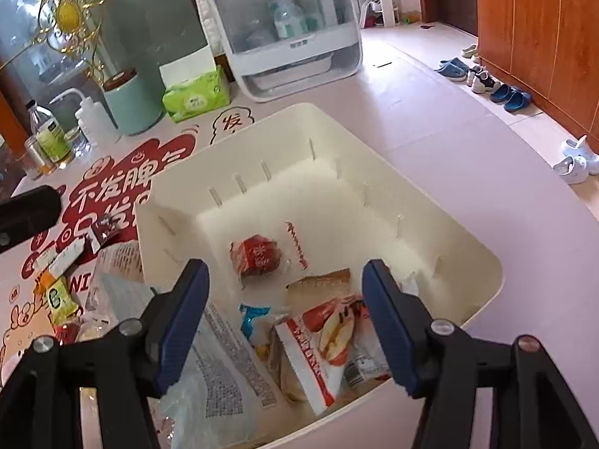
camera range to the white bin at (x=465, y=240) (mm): 200
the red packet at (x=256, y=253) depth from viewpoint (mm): 304
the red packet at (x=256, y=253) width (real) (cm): 5
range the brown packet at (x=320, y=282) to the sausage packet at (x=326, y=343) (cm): 8
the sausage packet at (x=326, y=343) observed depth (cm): 20
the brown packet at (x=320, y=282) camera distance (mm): 283
